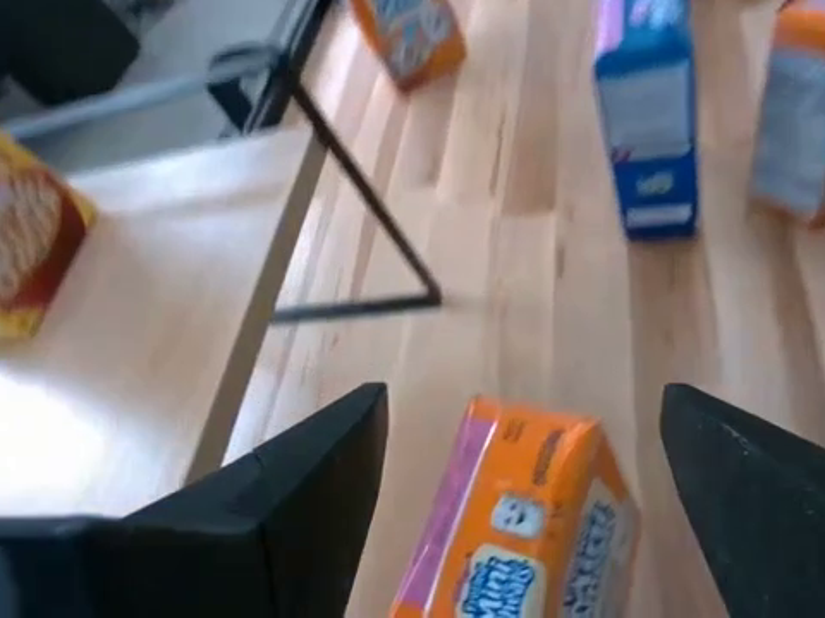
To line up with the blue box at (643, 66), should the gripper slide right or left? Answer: Right
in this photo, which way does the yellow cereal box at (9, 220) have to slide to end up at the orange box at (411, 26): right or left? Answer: Right
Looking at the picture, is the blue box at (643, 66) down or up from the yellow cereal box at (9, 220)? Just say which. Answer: Up
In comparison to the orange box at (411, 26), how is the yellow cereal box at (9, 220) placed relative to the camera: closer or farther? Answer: Closer
